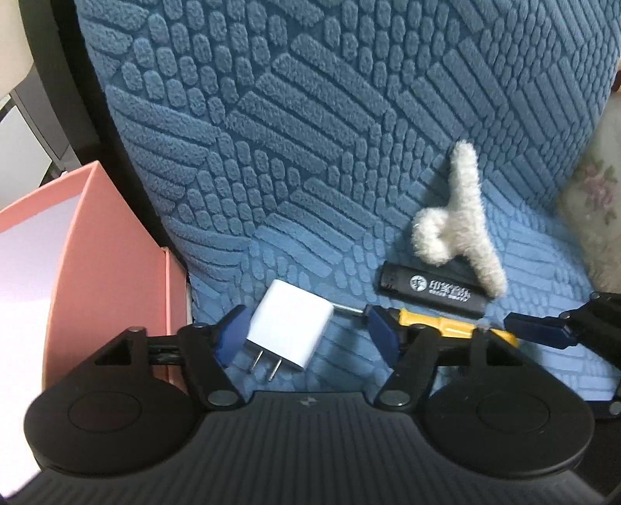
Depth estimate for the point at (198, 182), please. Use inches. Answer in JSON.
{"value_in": 6}

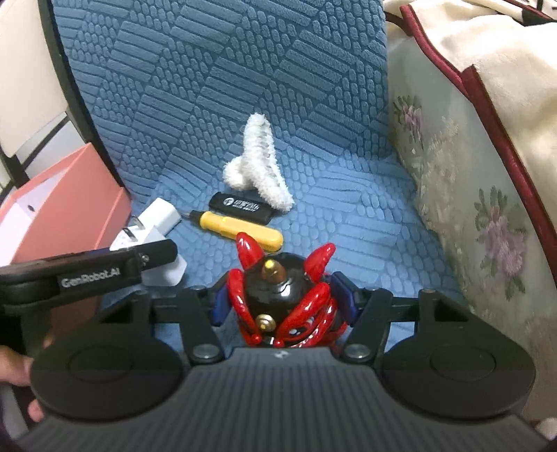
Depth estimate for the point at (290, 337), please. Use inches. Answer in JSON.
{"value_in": 4}

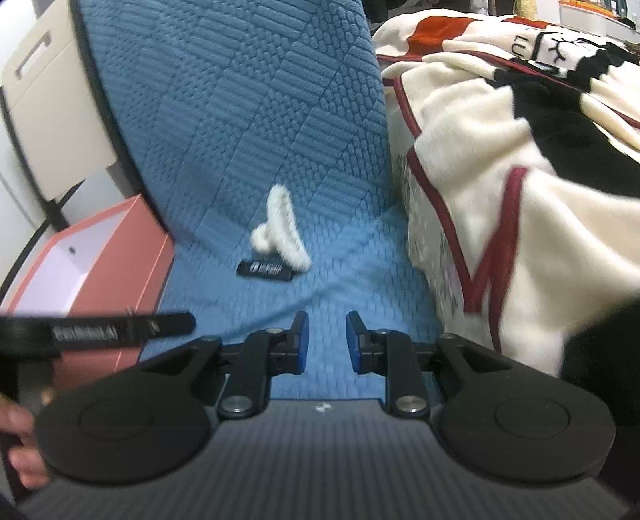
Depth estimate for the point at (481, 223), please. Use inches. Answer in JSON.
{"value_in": 6}

